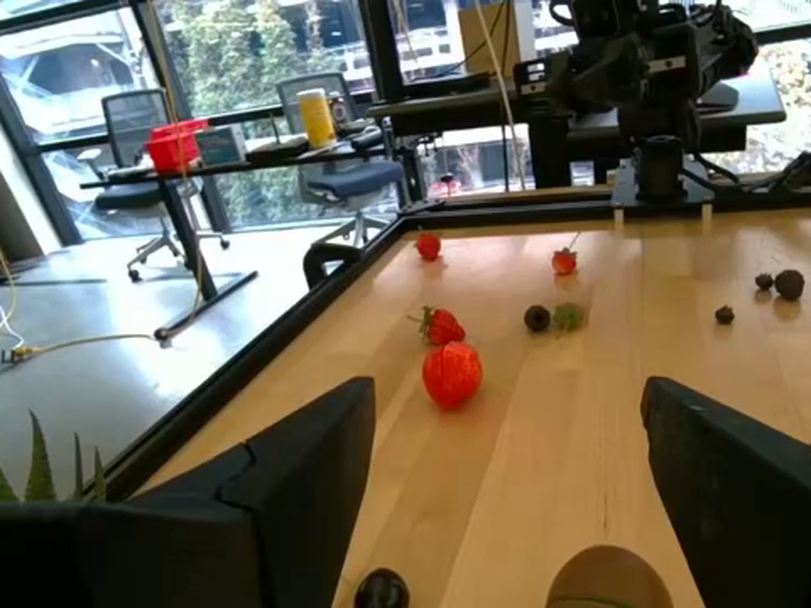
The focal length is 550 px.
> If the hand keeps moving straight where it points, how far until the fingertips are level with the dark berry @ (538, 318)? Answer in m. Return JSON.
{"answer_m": 0.371}
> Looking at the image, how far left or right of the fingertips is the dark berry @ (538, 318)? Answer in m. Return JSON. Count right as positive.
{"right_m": 0.057}
